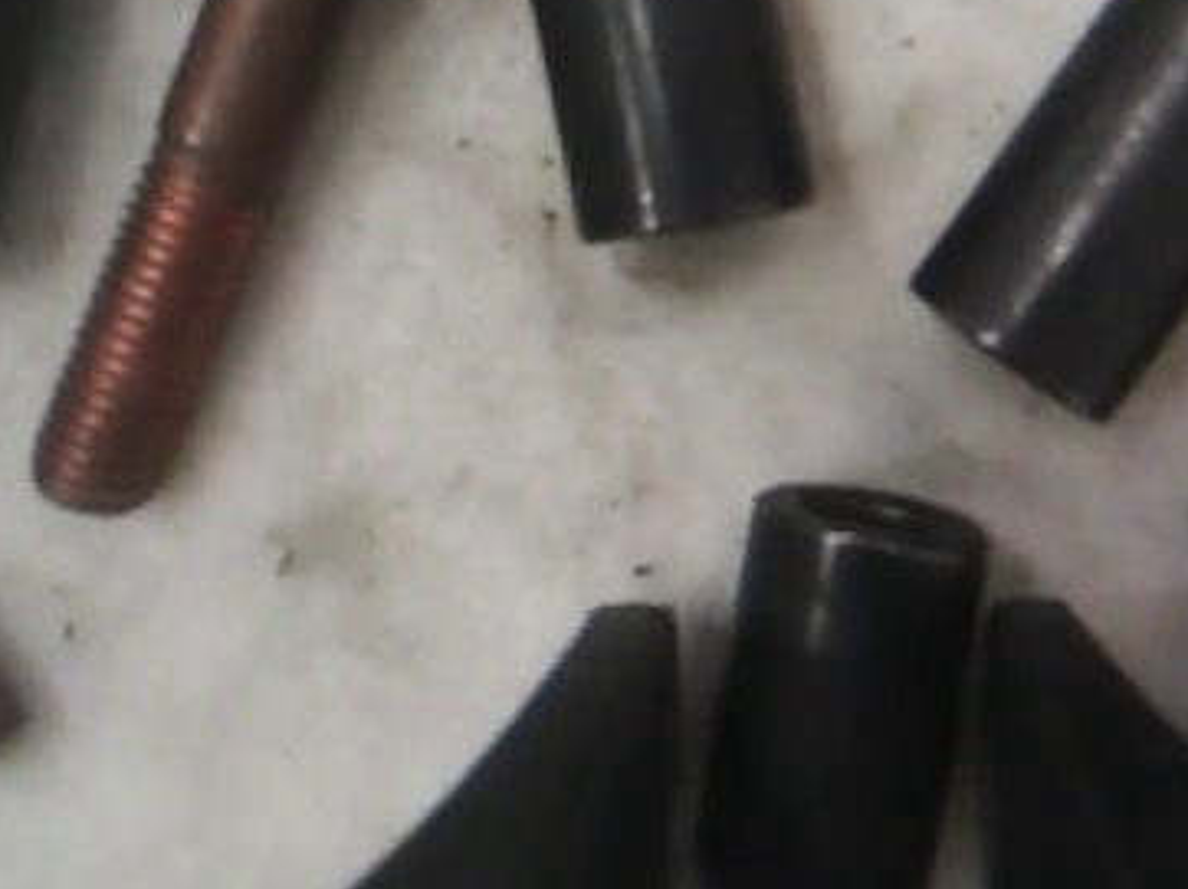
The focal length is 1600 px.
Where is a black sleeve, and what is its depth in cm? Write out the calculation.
Pixel: (831, 756)
Edge pixels: (710, 726), (951, 774)
Apparent size = sqrt((951 - 710)**2 + (774 - 726)**2) = 246 px
Physical size ~ 1.7 cm
Depth = focal length * physical size / apparent size = 1600 * 1.7 / 246 = 11.1 cm
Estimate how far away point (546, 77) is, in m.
0.113
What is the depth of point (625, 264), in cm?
12.4
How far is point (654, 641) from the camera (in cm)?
10.7
